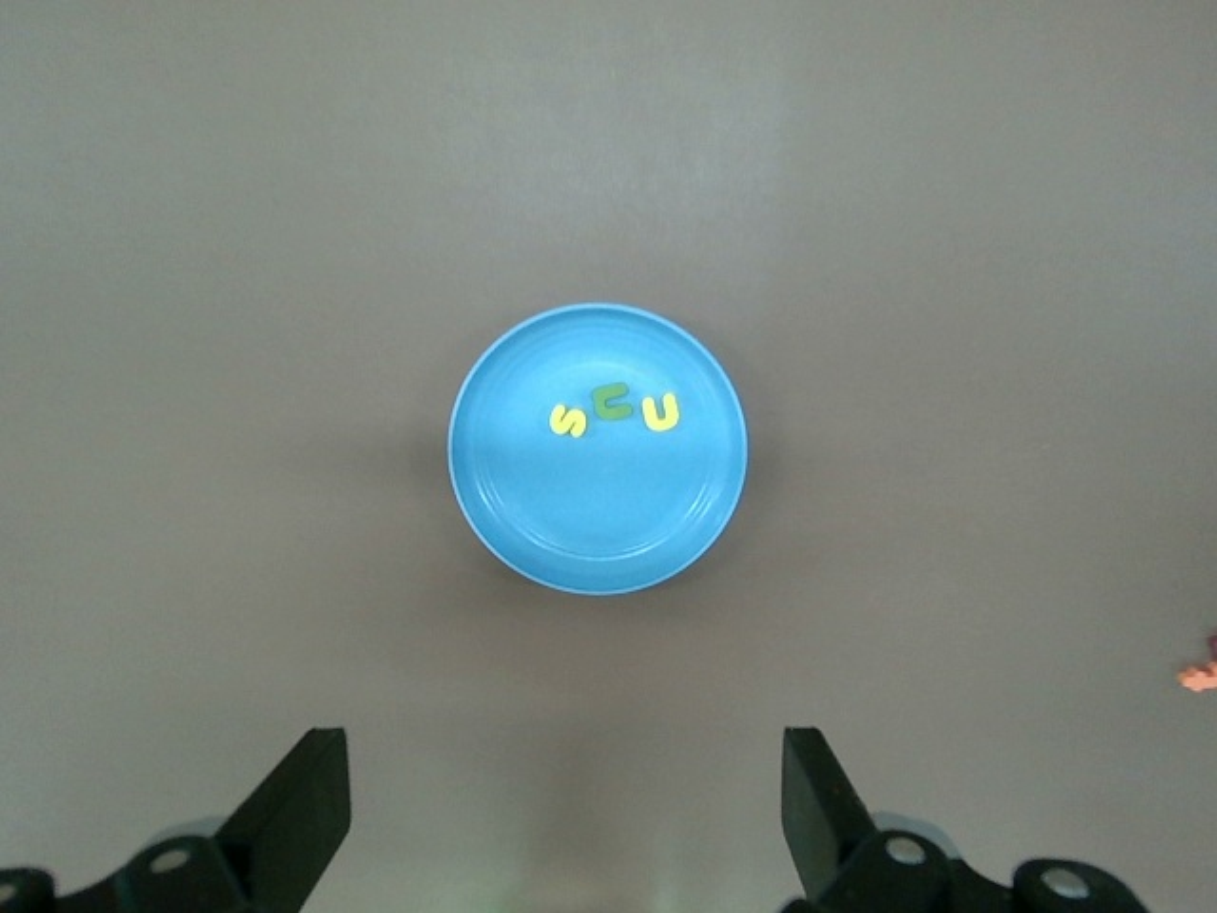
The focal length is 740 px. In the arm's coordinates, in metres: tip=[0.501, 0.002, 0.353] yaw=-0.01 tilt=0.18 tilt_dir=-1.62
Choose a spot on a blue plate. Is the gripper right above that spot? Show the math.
Blue plate: at (598, 438)
Spot straight below the gripper: (602, 420)
Gap right in the image: about -0.003 m
Gap up in the image: about -0.012 m
Image right, in the arm's axes = (cos(yaw), sin(yaw)) = (cos(-0.01), sin(-0.01)) = (1.000, -0.010)
Image up, in the arm's axes = (-sin(yaw), cos(yaw)) = (0.010, 1.000)
Move = gap right * image right + gap up * image up = -0.003 * (1.000, -0.010) + (-0.012) * (0.010, 1.000) = (-0.003, -0.012) m
New position = tip + move = (0.501, 0.002) + (-0.003, -0.012) = (0.498, -0.010) m
Distance to move = sqrt((-0.003)^2 + (-0.012)^2) = 0.012 m
Lined up (within 0.02 m)? 0.012 < 0.02, so yes
